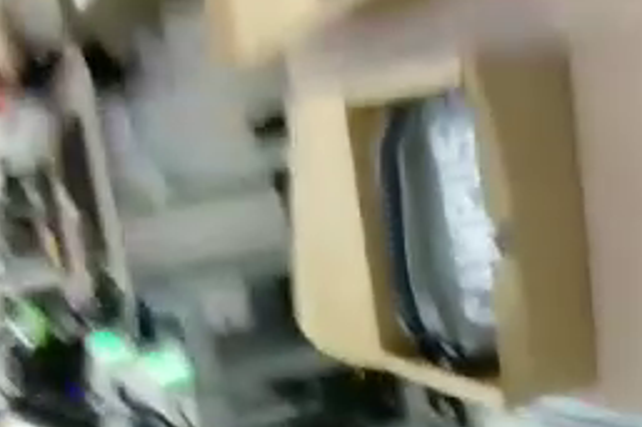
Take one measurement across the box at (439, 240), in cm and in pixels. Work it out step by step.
Real size ≈ 25.3 cm
Endpoints: (427, 65), (450, 396)
Size in pixels = sqrt((450 - 427)^2 + (396 - 65)^2) = 332 px
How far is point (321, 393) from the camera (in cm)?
282.0
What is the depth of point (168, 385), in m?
2.474
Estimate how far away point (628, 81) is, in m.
0.559
